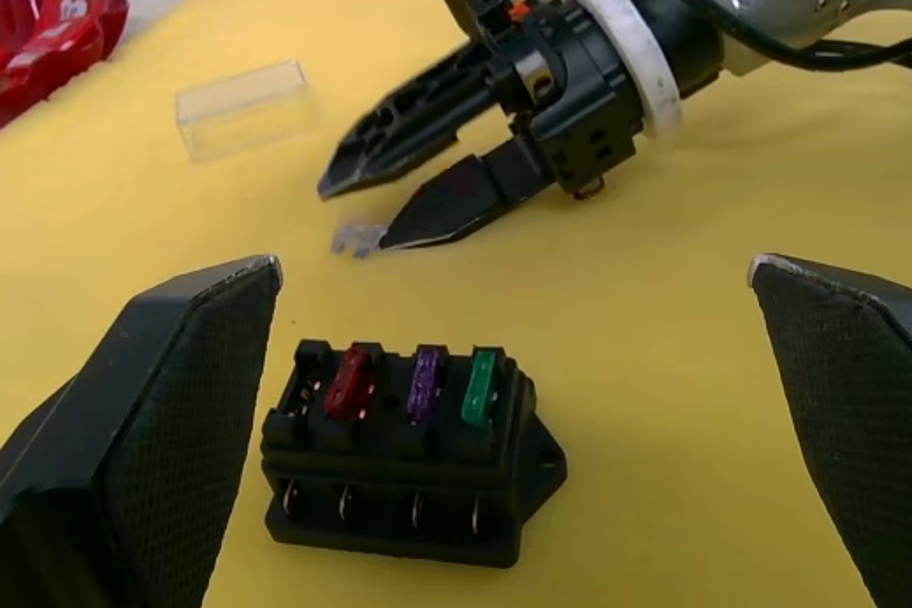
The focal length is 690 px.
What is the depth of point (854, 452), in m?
0.077
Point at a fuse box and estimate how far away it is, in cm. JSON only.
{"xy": [410, 459], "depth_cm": 16.0}
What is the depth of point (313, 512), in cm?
17.4
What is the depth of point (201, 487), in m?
0.073
